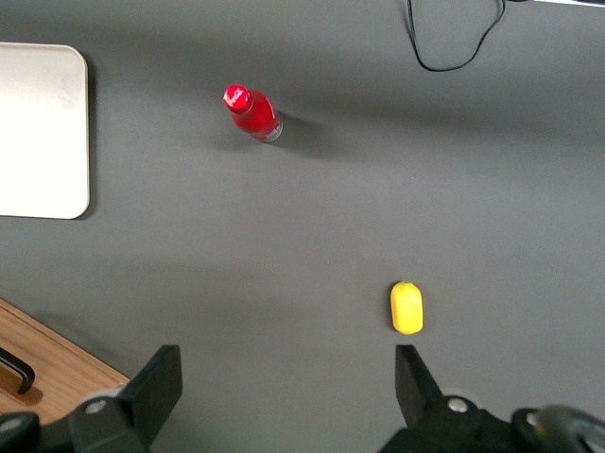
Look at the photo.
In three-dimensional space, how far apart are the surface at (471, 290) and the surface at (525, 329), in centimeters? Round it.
A string stretched from the surface at (471, 290) to the surface at (525, 329) would measure 11 cm.
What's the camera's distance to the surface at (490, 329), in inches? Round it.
The z-distance from the camera to the surface at (490, 329) is 24 in.
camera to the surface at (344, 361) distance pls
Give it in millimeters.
The camera sees the surface at (344, 361) at a depth of 614 mm.
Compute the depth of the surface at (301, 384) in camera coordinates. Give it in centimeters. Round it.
The surface at (301, 384) appears at a camera distance of 62 cm.
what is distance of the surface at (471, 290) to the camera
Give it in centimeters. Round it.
The camera is separated from the surface at (471, 290) by 59 cm.
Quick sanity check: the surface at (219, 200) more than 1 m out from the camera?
no
